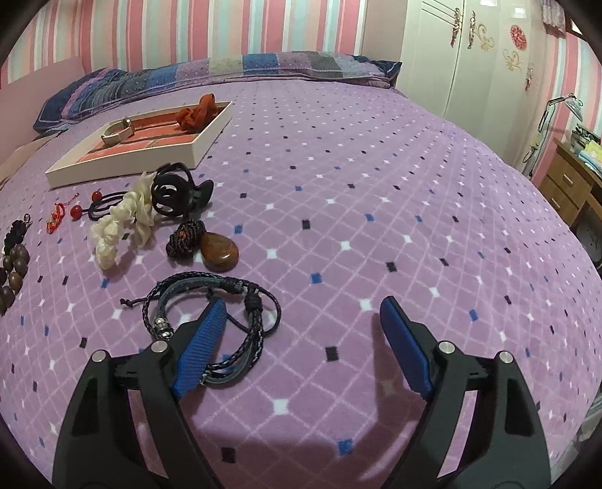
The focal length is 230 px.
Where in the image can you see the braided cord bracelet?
(254, 303)

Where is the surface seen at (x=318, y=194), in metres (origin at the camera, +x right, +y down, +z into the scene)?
(0.017, -0.042, 0.216)

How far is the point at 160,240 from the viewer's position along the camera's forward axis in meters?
0.17

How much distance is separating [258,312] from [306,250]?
0.06 m

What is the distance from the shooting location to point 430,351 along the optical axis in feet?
0.22

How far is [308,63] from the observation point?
3.005 feet

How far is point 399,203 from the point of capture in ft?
0.70

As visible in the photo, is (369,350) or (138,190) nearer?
(369,350)

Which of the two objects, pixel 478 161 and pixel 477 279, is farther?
pixel 478 161

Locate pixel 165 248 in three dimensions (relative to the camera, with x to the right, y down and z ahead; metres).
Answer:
(-0.105, 0.007, 0.160)

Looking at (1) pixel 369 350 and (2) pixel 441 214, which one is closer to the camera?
(1) pixel 369 350

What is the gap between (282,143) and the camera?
31.2cm

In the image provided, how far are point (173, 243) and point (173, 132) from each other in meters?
0.33

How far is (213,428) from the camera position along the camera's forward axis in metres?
0.08

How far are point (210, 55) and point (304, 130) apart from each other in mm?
1551

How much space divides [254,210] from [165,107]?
62.9 cm

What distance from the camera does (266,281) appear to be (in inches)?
5.70

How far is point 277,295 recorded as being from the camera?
0.14m
